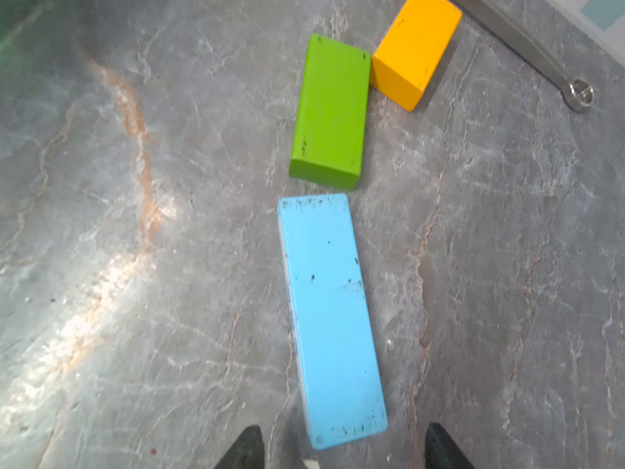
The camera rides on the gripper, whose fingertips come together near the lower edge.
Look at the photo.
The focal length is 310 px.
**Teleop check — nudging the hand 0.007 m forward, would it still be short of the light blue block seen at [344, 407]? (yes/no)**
yes

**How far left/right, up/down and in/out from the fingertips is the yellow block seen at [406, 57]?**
0.029 m to the right; 0.107 m up; 0.119 m forward

